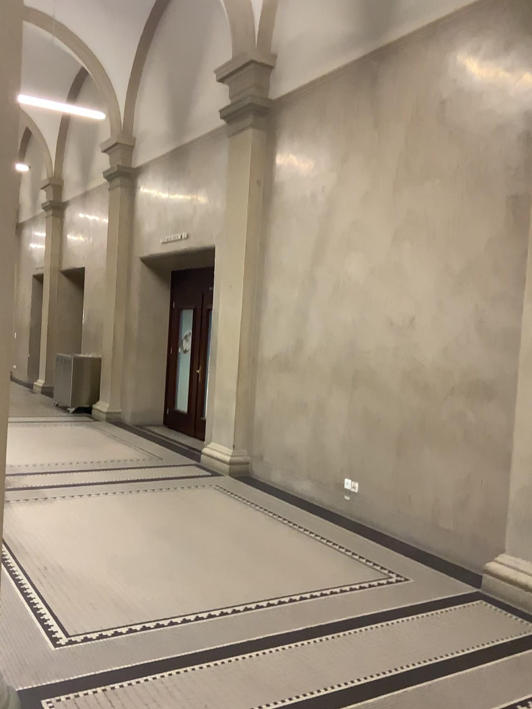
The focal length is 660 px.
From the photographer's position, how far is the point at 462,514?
4.96m

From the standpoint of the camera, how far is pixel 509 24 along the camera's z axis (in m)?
4.60

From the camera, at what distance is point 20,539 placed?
4903mm

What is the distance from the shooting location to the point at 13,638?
330 cm

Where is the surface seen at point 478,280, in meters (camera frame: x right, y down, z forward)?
(1.54, -0.54, 4.83)

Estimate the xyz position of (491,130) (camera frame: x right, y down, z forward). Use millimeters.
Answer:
(1602, -1593, 4743)

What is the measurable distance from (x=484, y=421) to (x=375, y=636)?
1851mm

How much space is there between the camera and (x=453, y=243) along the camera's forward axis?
4.98 m

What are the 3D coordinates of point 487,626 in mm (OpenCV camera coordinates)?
(1301, 1596, 3887)

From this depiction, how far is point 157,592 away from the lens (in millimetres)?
4002

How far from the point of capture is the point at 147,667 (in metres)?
3.12

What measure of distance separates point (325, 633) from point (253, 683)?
0.70 meters

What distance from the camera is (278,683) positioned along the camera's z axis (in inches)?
121

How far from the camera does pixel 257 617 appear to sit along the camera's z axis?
3781mm
